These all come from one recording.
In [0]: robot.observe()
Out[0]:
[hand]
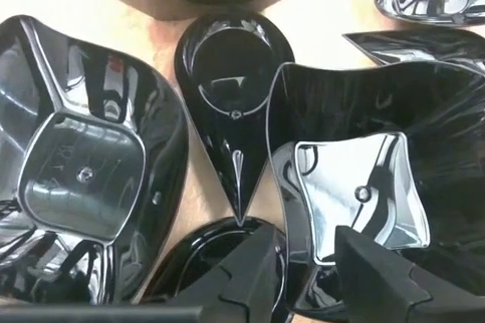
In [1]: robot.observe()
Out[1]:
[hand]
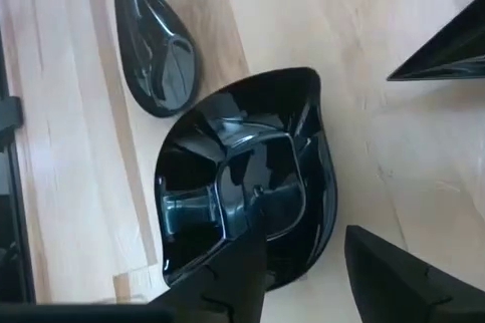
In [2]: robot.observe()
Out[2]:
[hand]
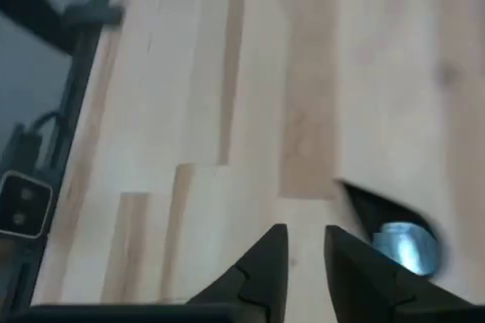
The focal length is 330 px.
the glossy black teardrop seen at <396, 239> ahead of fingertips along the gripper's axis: 4.7 inches
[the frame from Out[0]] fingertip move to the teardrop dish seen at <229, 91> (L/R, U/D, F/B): left: 1.2 inches, up: 1.7 inches, forward: 2.0 inches
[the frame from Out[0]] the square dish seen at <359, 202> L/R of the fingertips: right
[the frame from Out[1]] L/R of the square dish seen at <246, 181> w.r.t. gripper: left
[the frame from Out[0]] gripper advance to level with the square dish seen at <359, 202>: 1.3 inches
